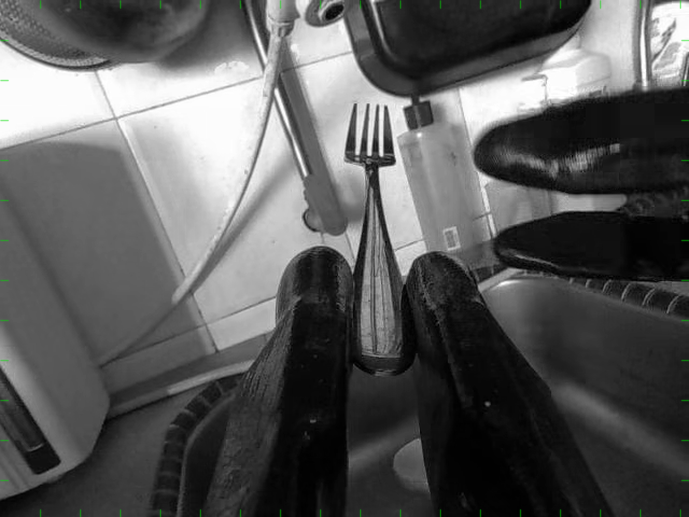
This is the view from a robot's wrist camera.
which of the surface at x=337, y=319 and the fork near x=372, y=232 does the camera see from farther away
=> The fork near x=372, y=232
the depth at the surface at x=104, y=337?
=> 45.8 cm
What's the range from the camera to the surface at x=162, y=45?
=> 39.7 cm
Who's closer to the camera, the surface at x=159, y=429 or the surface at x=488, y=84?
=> The surface at x=159, y=429
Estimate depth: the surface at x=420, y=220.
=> 50.6 cm
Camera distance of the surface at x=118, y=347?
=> 46.2 cm
